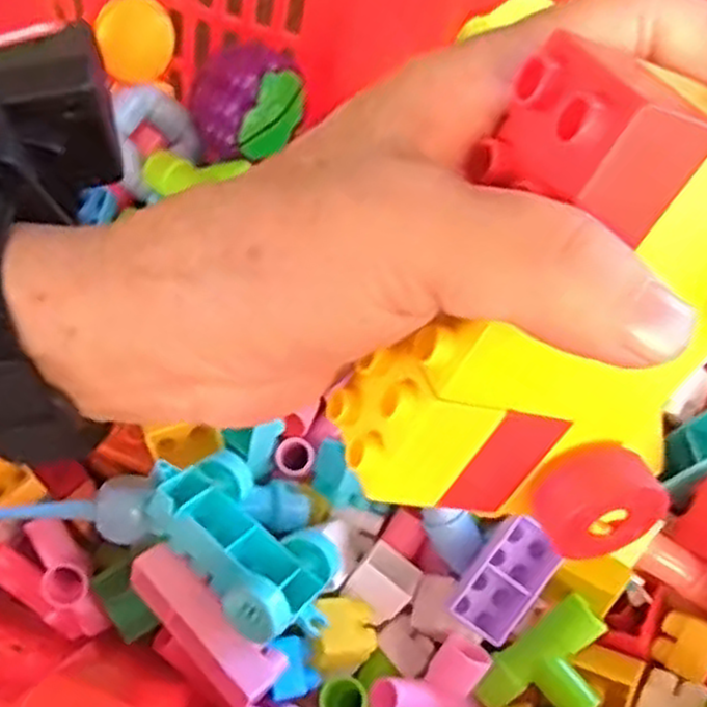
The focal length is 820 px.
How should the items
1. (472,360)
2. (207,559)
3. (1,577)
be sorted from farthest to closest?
(1,577), (207,559), (472,360)

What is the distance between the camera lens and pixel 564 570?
1.104 feet

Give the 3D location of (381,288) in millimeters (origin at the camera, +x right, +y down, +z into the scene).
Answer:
(4, -11, 153)

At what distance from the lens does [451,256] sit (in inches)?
5.87

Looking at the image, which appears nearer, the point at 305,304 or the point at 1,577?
the point at 305,304

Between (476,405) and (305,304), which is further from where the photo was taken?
(476,405)

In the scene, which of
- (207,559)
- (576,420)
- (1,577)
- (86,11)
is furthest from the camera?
(86,11)

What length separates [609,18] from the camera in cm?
18.3

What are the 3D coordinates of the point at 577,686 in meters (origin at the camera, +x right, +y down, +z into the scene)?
(0.086, 0.131, 0.318)

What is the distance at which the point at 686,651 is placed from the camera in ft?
1.103

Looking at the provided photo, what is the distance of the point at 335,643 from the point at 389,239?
0.209 meters

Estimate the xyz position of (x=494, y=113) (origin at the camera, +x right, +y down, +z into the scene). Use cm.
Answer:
(2.6, -4.5, 17.5)

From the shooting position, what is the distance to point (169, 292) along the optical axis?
16.1cm

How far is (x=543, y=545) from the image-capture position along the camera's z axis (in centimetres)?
33.2

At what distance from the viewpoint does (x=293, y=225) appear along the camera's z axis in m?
0.154

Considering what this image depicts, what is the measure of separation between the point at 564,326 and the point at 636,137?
3.2 centimetres

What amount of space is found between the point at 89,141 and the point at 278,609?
0.167 m

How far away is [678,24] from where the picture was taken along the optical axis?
18.6cm

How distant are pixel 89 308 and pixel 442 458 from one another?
8.6cm

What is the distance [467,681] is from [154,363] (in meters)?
0.217

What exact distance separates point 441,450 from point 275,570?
0.140 m

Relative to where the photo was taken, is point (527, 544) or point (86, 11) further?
point (86, 11)

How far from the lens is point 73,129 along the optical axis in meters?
0.191
